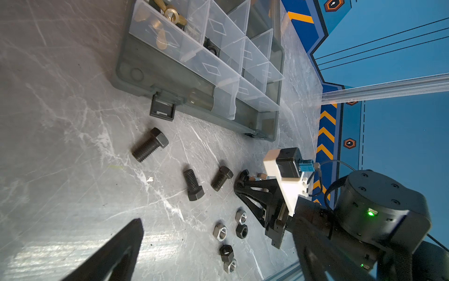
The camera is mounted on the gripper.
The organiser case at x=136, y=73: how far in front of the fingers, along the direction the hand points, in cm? 14.1
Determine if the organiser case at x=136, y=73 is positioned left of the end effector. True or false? true
